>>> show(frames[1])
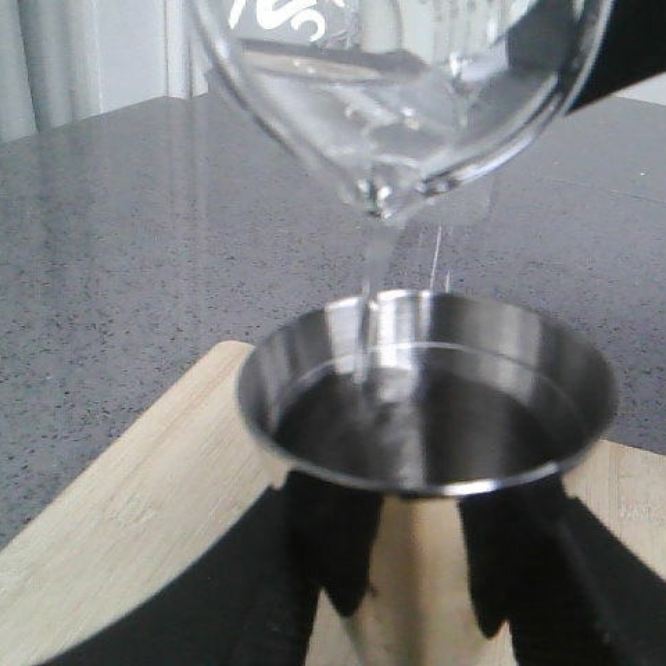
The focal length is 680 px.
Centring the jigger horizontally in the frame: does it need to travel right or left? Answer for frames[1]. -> Left
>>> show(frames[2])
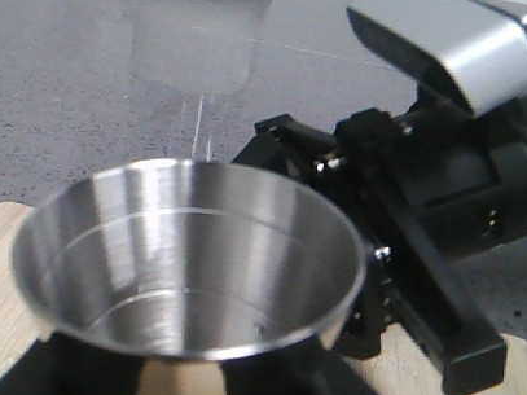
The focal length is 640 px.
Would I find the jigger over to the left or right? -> Left
